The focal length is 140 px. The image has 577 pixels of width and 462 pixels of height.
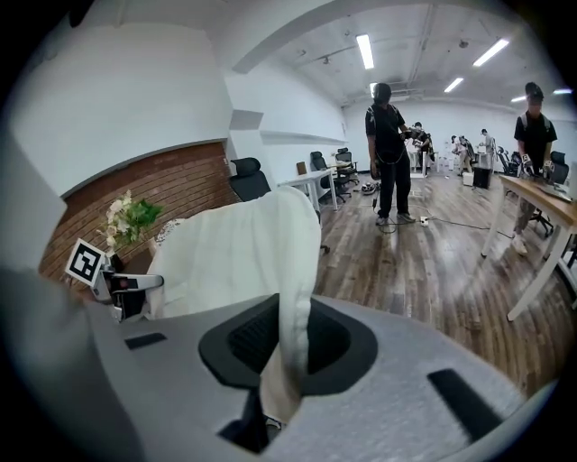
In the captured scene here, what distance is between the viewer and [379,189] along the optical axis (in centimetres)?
288.0

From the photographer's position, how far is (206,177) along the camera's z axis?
119.3 centimetres

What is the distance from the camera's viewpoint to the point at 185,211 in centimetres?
106.0

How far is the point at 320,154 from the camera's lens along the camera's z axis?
2.83 m

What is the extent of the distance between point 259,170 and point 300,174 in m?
1.22

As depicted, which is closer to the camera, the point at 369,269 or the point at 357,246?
the point at 369,269

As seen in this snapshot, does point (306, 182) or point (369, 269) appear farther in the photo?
point (306, 182)

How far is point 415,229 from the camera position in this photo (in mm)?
1340

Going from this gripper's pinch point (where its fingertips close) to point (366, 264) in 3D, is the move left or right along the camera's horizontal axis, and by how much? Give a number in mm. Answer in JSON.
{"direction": "right", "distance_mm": 723}

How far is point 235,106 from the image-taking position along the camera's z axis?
972mm

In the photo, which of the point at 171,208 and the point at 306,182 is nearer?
the point at 171,208

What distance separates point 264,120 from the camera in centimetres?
154.3

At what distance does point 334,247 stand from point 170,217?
1.68 m

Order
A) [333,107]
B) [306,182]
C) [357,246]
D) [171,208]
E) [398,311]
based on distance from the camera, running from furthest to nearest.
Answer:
[333,107]
[306,182]
[357,246]
[171,208]
[398,311]

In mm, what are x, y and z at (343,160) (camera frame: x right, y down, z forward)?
(1627, -2030, 3728)

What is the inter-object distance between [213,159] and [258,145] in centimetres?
53.1

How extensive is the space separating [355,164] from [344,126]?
1.99 metres

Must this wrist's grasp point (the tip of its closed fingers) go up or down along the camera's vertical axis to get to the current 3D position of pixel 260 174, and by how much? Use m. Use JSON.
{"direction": "up", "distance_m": 0.622}

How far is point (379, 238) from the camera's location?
4.660 feet

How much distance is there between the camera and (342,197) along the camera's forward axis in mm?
2999

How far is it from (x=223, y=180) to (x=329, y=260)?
1.41 meters

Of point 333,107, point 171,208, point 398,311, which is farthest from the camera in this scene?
point 333,107

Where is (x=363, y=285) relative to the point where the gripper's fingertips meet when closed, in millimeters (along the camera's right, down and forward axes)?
(604, 421, 872)

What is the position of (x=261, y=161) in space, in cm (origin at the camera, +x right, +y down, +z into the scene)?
(-33.1, -77.4, 148.6)

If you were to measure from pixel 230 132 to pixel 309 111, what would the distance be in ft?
7.52

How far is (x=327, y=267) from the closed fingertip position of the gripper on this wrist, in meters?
1.27

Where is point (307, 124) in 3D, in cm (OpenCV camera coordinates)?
(36.1, -208.7, 239.0)
